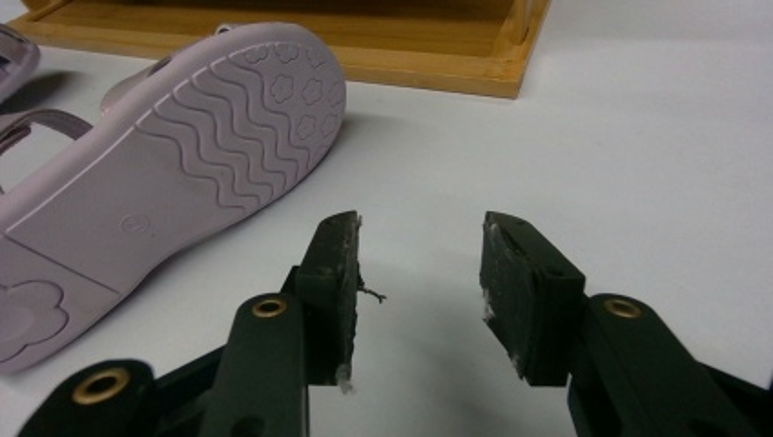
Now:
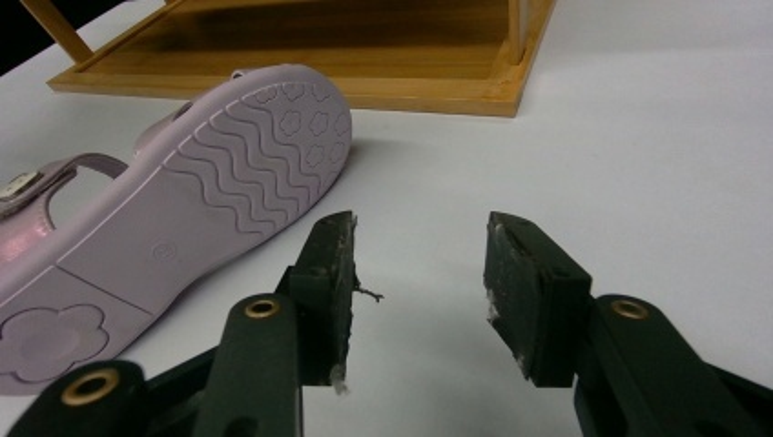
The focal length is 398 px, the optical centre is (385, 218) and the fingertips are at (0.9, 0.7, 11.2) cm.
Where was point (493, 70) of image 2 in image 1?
[494, 48]
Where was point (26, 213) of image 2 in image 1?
out of view
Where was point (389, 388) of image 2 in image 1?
[384, 382]
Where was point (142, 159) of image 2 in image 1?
[111, 117]
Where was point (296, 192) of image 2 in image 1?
[284, 165]
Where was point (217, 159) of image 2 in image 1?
[199, 123]
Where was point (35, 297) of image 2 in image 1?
out of view
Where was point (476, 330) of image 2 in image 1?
[473, 322]
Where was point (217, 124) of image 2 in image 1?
[201, 84]
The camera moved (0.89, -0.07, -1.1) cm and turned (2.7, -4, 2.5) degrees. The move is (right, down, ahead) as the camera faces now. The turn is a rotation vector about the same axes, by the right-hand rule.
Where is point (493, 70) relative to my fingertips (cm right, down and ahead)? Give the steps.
In image 1: (494, 48)
Lens distortion: small
Without the rotation = (494, 48) rotated by (-2.7, 4, -2.5) degrees = (515, 61)
Parallax in x = 515 - 493 = 22 px
Pixels from centre = 515 - 385 = 130 px
Depth = (focal length * move right - pixels from centre * move ahead) / parallax = (398 * 0.89 - 130 * (-1.1)) / 22 = (354.22 - (-143)) / 22 = 497.22 / 22 = 22.6 cm
Right of the camera = (x - centre x) * depth / focal length = (493 - 385) * 22.6 / 398 = 6.1 cm
Down from the camera = (y - centre y) * depth / focal length = (70 - 218) * 22.6 / 398 = -8.4 cm
Offset = (right, down, depth) - fingertips = (6.1, -8.4, 22.6) - (0.9, 0.7, 11.2) = (5.2, -9.1, 11.4) cm
Is that point where the fingertips would close? no
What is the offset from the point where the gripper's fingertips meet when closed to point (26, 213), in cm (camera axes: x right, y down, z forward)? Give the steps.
In image 1: out of view, so can't triangulate
Estimated depth ≈ 14.5 cm
Right of the camera = (x - centre x) * depth / focal length = (26 - 385) * 14.5 / 398 = -13.1 cm
Down from the camera = (y - centre y) * depth / focal length = (213 - 218) * 14.5 / 398 = -0.2 cm
Offset = (right, down, depth) - fingertips = (-13.1, -0.2, 14.5) - (0.9, 0.7, 11.2) = (-14.0, -0.9, 3.3) cm
Is that point where the fingertips would close? no
